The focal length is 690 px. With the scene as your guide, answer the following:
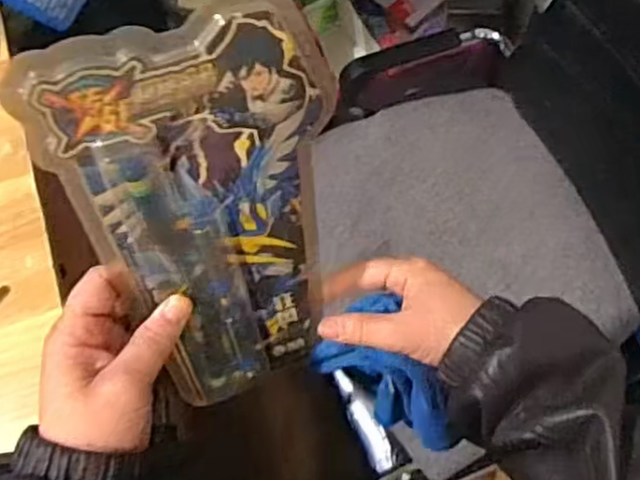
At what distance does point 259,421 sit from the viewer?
51.17 inches

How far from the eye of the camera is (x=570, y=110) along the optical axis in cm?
95.1

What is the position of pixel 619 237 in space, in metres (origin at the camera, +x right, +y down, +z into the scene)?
(0.424, -0.003, 0.948)

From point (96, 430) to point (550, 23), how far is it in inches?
31.65

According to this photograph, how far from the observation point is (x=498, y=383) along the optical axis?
15.69 inches

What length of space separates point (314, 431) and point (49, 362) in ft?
3.328

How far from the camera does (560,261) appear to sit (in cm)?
98.9

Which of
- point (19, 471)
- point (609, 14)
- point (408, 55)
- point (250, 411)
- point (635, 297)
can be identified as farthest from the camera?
point (250, 411)

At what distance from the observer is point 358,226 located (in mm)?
1020

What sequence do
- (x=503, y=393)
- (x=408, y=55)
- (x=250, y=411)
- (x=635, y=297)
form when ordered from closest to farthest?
(x=503, y=393), (x=635, y=297), (x=408, y=55), (x=250, y=411)

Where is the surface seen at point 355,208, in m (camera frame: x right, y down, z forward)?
(0.053, -0.047, 1.023)

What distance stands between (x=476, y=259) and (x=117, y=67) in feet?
2.537

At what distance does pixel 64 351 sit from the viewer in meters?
0.375

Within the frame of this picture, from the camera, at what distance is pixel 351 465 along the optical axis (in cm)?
133.3

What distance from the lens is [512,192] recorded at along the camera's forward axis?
102.4cm

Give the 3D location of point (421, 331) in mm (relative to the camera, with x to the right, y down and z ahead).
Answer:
(65, 58, 440)

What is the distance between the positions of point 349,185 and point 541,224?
0.292 metres

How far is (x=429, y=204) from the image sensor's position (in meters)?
1.028

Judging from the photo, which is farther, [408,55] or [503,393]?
[408,55]

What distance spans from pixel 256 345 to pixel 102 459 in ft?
0.424

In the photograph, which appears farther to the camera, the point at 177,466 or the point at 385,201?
the point at 177,466

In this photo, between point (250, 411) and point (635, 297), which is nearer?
point (635, 297)

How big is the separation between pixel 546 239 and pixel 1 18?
0.763 meters
